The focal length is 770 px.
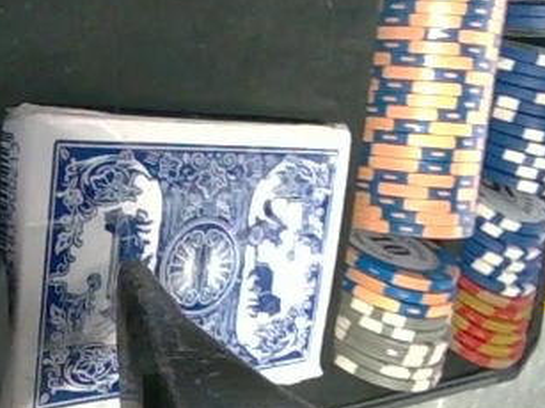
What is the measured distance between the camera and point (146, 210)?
0.517 feet

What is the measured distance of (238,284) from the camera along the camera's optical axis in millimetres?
181

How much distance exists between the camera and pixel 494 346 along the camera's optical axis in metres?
0.26

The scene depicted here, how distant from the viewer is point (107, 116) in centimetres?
14.7

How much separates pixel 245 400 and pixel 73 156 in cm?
7.6

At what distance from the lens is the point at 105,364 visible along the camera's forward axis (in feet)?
0.52

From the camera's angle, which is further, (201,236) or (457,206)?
(457,206)

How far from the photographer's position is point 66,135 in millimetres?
141

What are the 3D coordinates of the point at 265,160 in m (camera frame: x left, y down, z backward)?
(0.002, -0.010, -0.178)

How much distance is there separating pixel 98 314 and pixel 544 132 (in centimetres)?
15.3

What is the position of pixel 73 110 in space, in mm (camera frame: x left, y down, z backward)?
(38, -18, -143)

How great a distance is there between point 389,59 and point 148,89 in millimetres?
73

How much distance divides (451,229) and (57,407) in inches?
4.48

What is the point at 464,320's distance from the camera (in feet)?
0.85

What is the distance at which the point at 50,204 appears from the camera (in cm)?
14.1

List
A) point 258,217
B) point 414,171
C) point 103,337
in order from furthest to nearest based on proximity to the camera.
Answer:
point 414,171 > point 258,217 > point 103,337

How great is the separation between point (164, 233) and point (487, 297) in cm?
13.1

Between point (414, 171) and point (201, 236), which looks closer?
point (201, 236)

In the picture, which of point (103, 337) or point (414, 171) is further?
point (414, 171)

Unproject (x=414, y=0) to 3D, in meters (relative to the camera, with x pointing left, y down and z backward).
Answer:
(-0.034, -0.051, -0.203)

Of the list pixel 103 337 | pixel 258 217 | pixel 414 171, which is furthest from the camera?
pixel 414 171

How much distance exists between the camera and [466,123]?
21.0 centimetres
